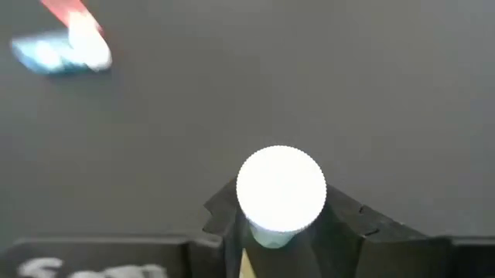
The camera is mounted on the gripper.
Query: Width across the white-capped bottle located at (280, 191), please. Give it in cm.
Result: The true width of the white-capped bottle located at (280, 191) is 3 centimetres.
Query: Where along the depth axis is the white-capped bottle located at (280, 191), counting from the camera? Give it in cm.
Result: The estimated depth of the white-capped bottle located at (280, 191) from the camera is 7 centimetres.
